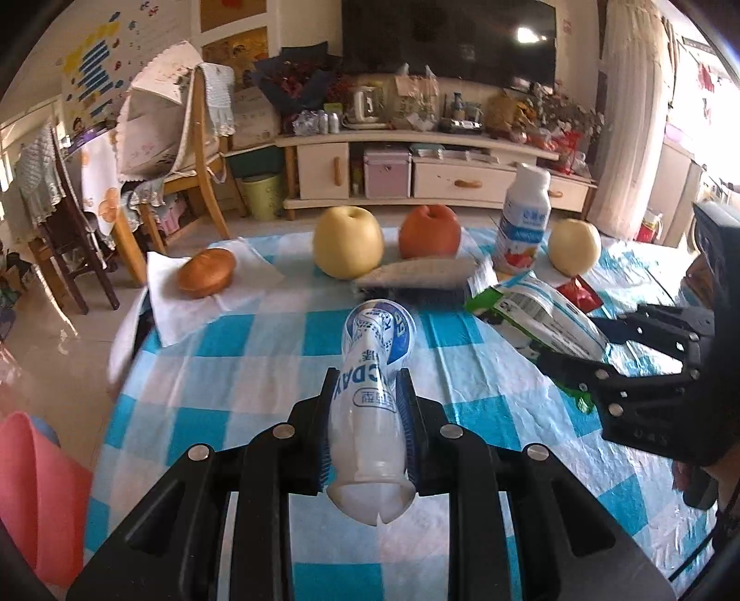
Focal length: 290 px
the spot at (138, 378) camera depth (cm)	20.6
deeper of the spot at (144, 194) and the spot at (485, 365)	spot at (144, 194)
the spot at (502, 132) depth beyond the spot at (344, 550) (cm)	105.4
camera-nearest of the spot at (468, 405) and the spot at (560, 151)	spot at (468, 405)
the spot at (144, 194) ↔ the spot at (138, 378) distance (cm)	122.8
